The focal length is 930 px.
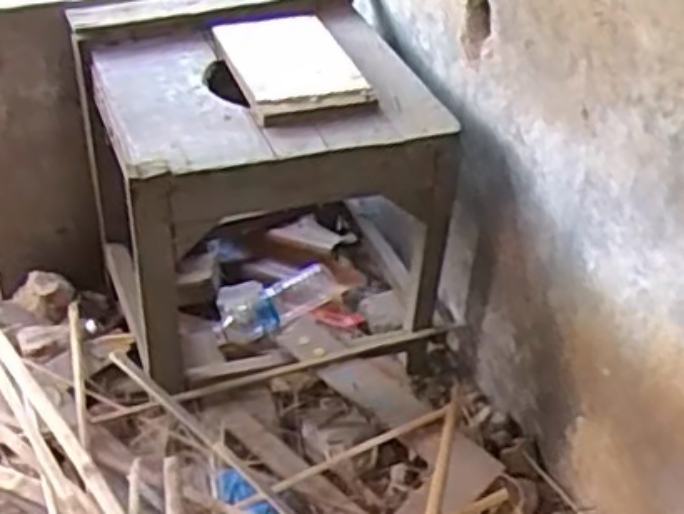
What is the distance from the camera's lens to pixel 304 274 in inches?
60.32

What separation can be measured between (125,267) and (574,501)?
78.7 centimetres

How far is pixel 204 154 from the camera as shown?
1.13 m

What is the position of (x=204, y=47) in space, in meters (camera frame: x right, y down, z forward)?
(-0.193, -0.293, 1.315)

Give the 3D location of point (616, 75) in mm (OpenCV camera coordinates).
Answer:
(278, -183, 951)

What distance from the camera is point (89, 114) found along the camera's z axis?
1363 millimetres

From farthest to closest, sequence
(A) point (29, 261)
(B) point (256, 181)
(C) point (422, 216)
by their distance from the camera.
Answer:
(A) point (29, 261)
(C) point (422, 216)
(B) point (256, 181)

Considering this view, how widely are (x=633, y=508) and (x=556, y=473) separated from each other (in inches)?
5.43

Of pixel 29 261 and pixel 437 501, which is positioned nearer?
pixel 437 501

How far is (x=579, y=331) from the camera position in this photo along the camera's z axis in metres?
1.13

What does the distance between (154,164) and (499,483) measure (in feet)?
1.95

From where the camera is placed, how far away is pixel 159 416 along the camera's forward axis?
1.30m

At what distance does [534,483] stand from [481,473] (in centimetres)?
9.3

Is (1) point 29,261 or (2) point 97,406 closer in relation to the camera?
(2) point 97,406

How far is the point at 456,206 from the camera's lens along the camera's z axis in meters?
1.30

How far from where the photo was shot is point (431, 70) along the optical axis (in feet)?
4.33

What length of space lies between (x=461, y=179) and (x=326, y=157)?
23.9 centimetres

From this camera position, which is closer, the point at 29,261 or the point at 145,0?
the point at 145,0

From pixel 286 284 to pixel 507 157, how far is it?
0.48 metres

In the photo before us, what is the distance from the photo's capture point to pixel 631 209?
3.249ft

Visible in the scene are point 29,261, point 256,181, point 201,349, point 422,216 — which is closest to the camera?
point 256,181

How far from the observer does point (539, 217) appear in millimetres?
1159

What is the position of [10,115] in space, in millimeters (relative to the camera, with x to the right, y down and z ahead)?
(-508, -216, 1438)
